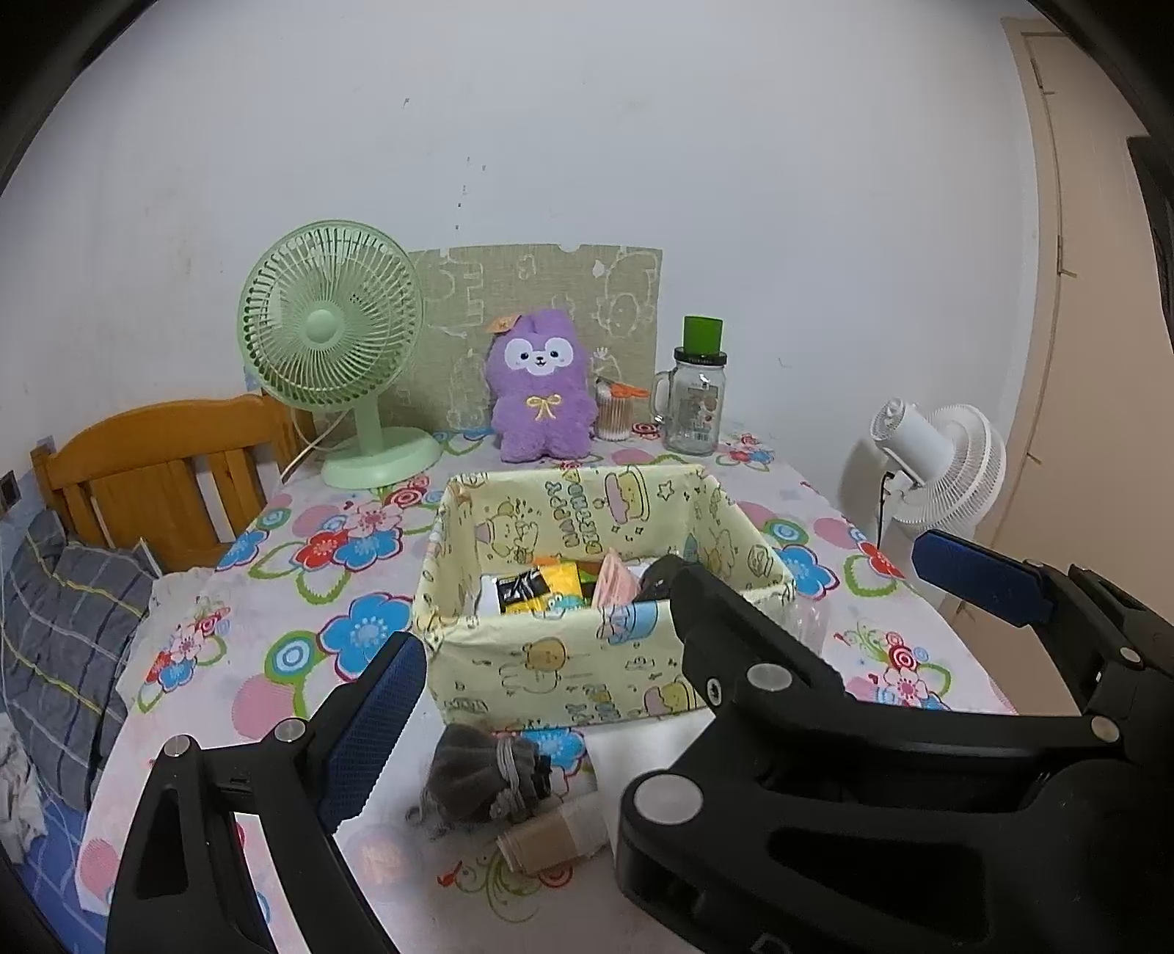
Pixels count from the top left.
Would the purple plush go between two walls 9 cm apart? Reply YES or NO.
NO
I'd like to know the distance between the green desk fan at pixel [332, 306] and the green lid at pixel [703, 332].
43.8 cm
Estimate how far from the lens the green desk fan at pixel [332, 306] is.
36.2 cm
